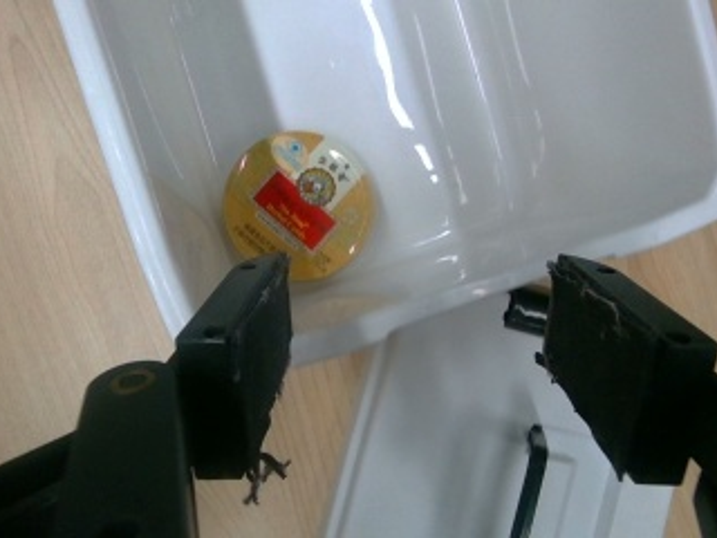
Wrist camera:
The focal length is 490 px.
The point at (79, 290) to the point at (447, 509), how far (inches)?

8.3

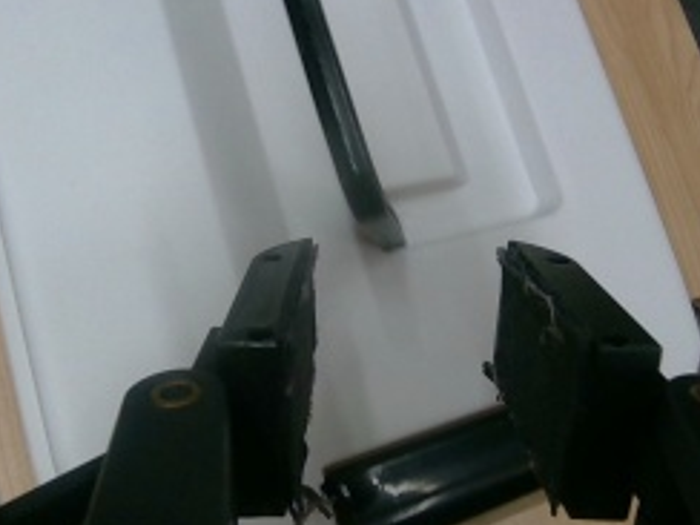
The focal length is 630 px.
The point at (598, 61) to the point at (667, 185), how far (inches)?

9.0

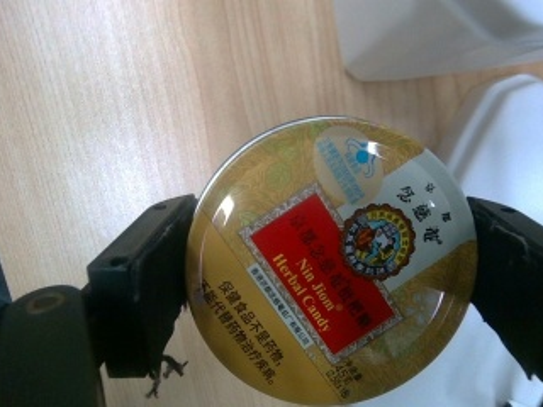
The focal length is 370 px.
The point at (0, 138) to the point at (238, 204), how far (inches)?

6.5

